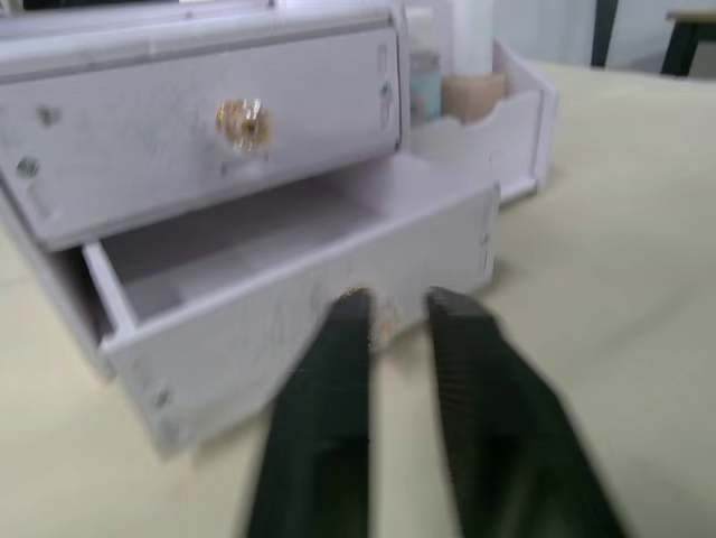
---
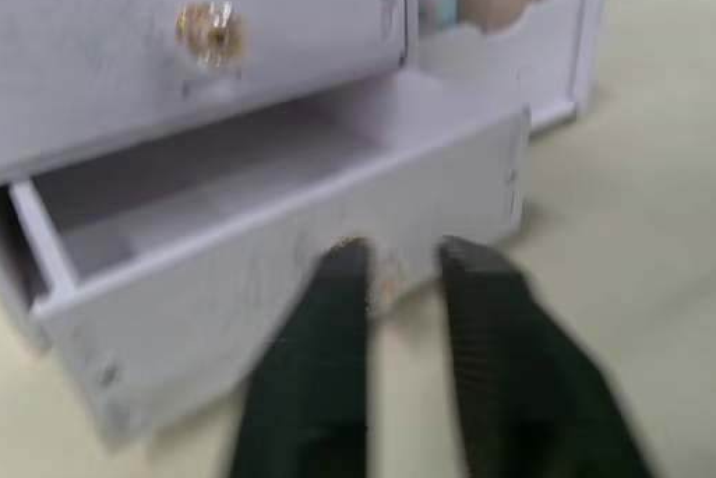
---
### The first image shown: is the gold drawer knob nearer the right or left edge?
left

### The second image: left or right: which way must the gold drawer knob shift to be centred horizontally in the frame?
right

